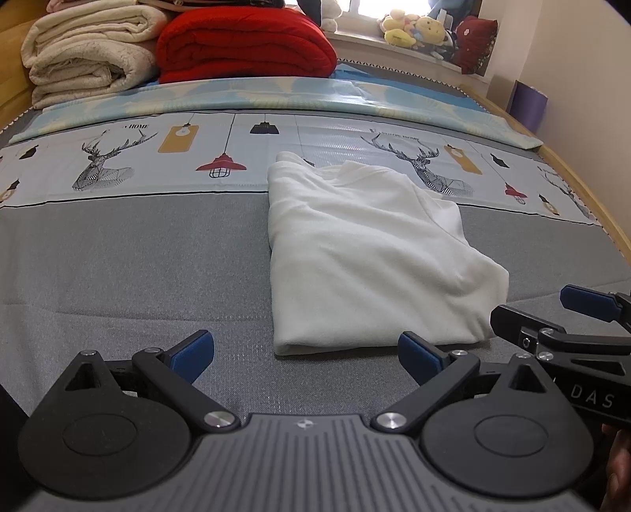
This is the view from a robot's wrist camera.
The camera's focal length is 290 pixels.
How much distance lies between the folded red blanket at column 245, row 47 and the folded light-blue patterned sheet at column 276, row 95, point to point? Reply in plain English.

Going straight from the folded red blanket at column 245, row 47 to the folded light-blue patterned sheet at column 276, row 95 covers 24.0 centimeters.

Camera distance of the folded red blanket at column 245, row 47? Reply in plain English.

From the lens, the folded red blanket at column 245, row 47 is about 69.1 centimeters away.

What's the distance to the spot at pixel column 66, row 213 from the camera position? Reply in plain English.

The camera sees the spot at pixel column 66, row 213 at a depth of 32.7 centimeters.

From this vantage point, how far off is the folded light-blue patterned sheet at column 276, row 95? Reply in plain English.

From the lens, the folded light-blue patterned sheet at column 276, row 95 is about 66.8 centimeters away.

